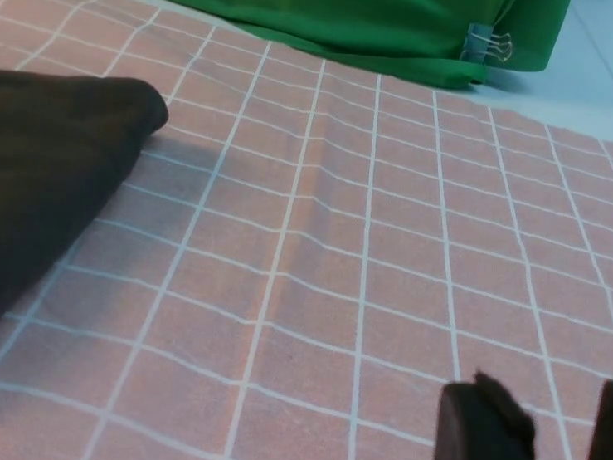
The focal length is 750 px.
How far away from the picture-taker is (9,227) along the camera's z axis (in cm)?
31.2

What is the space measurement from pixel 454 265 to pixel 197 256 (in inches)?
5.84

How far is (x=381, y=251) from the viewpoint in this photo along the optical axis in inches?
16.52

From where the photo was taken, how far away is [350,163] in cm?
49.3

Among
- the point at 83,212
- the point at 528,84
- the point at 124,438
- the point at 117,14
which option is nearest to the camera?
the point at 124,438

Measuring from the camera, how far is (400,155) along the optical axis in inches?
20.48

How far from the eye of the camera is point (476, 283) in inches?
16.45

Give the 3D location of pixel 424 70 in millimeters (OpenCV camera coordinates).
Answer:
(99, -134, 644)

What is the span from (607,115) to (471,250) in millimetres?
318

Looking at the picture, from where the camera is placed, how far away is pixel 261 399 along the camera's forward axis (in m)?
0.307

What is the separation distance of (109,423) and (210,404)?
40mm

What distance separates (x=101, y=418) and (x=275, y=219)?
17.0cm

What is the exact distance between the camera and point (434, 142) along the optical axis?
1.810 ft

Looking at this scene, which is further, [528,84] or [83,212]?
[528,84]

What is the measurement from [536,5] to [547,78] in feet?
0.264

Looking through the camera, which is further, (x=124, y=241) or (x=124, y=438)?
(x=124, y=241)

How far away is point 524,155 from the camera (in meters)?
0.573

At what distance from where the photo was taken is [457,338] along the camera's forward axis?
372 mm

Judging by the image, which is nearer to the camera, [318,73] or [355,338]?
[355,338]

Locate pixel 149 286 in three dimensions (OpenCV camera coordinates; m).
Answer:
(-0.073, 0.026, 0.346)

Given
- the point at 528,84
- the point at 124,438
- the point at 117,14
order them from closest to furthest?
the point at 124,438 → the point at 117,14 → the point at 528,84

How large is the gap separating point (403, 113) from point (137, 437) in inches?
14.76

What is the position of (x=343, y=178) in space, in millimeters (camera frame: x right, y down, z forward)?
(23, -32, 475)
